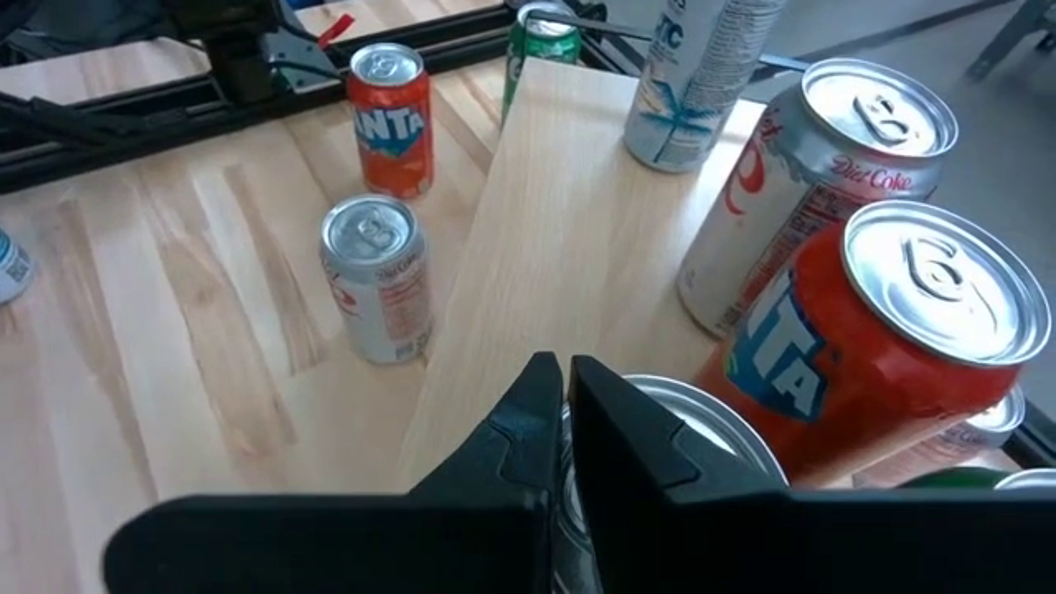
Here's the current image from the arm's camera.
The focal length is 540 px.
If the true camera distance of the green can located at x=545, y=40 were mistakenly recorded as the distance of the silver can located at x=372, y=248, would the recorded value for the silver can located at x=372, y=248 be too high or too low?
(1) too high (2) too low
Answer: 1
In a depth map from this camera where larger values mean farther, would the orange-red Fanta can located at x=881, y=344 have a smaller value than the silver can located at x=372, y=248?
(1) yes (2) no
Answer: 1
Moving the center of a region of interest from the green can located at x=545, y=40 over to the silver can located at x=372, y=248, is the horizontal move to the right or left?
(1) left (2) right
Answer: 1
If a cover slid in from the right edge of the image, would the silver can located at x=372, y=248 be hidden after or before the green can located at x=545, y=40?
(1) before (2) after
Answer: 2
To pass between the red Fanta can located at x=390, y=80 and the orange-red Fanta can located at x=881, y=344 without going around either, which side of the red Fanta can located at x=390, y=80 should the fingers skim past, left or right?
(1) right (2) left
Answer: 1
